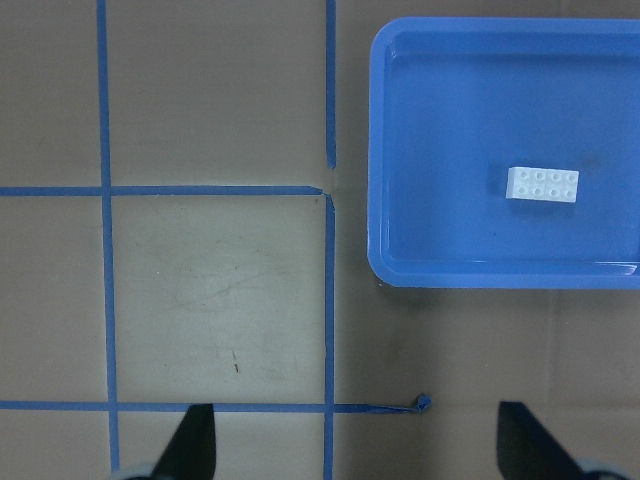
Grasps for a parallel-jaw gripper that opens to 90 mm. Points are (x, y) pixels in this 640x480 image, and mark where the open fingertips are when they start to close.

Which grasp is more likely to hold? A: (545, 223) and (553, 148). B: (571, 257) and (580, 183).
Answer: A

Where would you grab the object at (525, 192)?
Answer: [[535, 209], [540, 160]]

